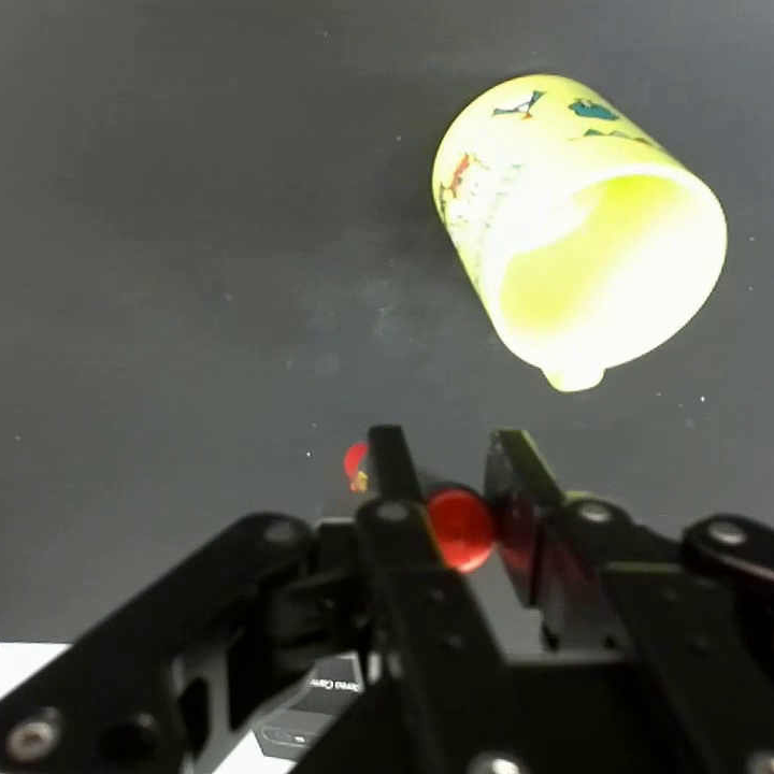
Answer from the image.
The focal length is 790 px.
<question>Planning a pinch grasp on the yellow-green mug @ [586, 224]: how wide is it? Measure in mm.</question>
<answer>Approximately 84 mm</answer>
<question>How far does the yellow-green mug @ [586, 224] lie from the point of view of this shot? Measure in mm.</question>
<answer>Approximately 354 mm</answer>
